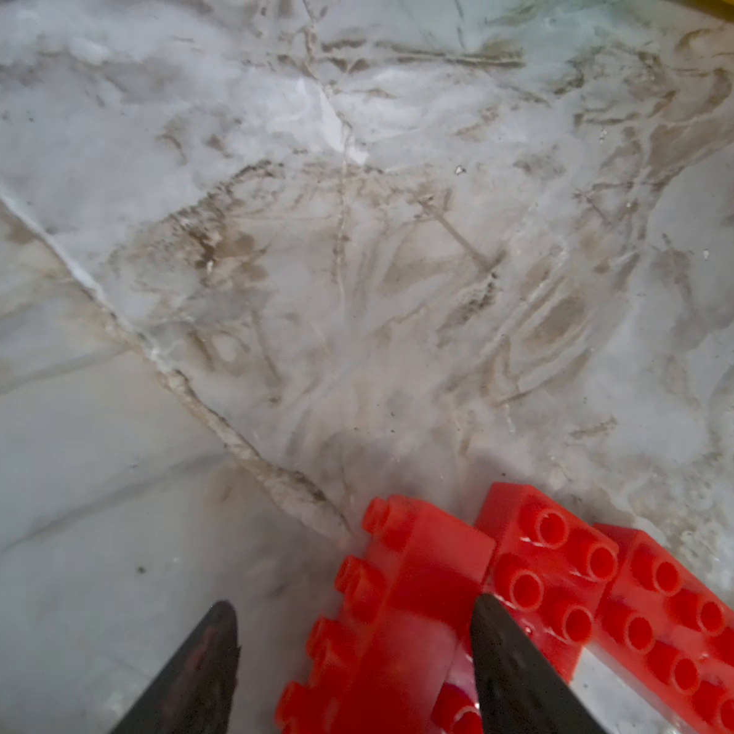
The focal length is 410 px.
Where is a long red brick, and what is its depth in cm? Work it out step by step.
Pixel: (698, 633)
Edges: (642, 685), (719, 600)
Size in the image = sqrt((719 - 642)**2 + (685 - 600)**2) = 115 px
Actual size ~ 3.0 cm
Depth = focal length * actual size / size in the image = 410 * 3.0 / 115 = 10.7 cm
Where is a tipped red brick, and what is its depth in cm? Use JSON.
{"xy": [404, 593], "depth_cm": 9.2}
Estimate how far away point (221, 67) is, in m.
0.14
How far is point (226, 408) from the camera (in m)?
0.12
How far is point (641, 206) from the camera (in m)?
0.16
